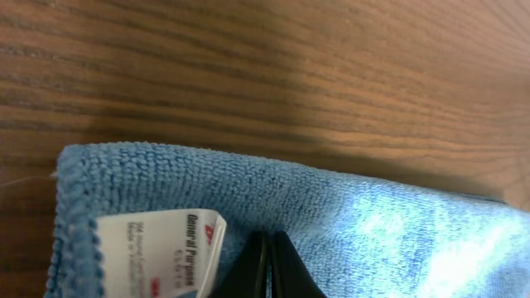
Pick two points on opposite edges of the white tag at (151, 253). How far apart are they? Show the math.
Physical span ≈ 3.2 cm
Opposite edges: (103, 253), (219, 253)
Span in pixels = 219 - 103 = 116 px
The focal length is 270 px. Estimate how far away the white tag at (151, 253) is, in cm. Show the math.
Distance from the camera = focal length * physical span / span in pixels = 270 * 3.2 / 116 = 7.4 cm
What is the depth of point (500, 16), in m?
0.217
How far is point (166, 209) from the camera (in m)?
0.077
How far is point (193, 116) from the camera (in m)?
0.087
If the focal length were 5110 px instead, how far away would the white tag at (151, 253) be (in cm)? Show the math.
Distance from the camera = focal length * physical span / span in pixels = 5110 * 3.2 / 116 = 141.0 cm
